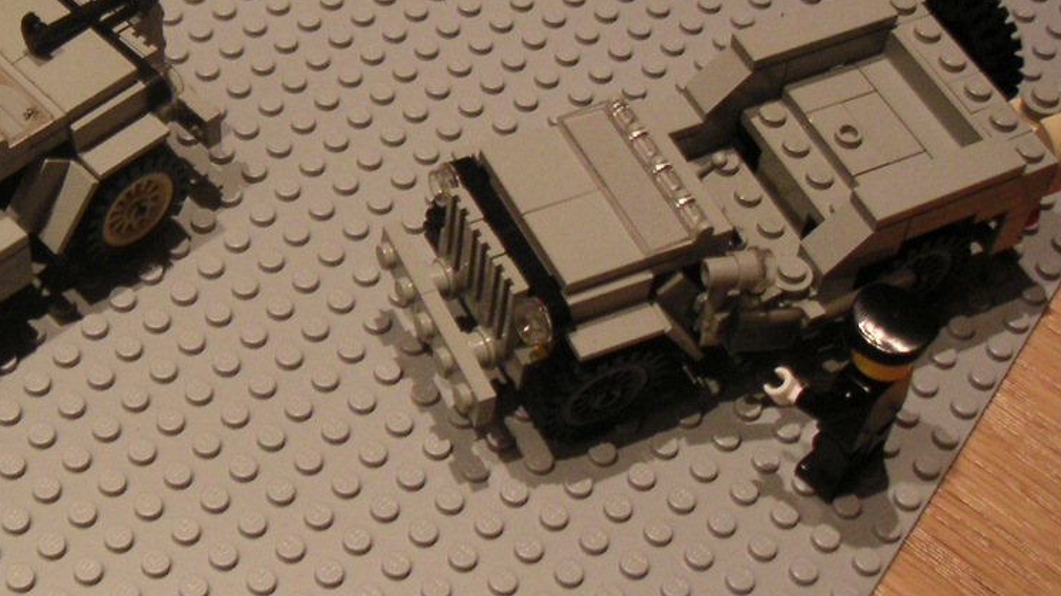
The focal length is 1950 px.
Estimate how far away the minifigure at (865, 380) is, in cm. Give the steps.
Opposite edges: (936, 316), (794, 475)
Actual size ~ 3.6 cm
Size in pixels = sqrt((936 - 794)**2 + (475 - 316)**2) = 213 px
Depth = focal length * actual size / size in pixels = 1950 * 3.6 / 213 = 33.0 cm
